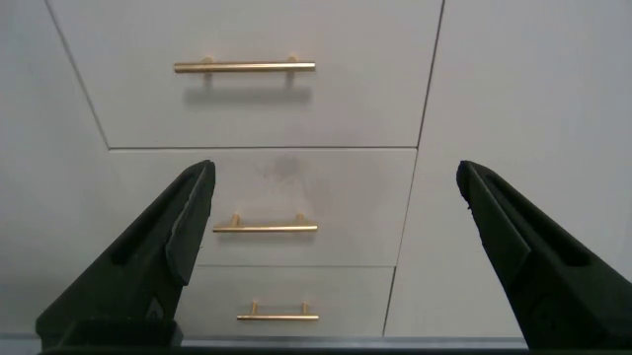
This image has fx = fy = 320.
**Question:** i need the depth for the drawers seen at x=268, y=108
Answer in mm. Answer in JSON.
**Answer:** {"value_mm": 393}

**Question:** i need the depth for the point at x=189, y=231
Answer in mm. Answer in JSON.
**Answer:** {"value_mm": 100}

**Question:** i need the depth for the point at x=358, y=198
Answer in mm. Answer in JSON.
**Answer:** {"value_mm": 479}

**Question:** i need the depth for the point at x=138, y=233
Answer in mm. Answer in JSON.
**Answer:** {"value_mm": 86}

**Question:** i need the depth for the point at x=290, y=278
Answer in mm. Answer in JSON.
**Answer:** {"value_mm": 592}

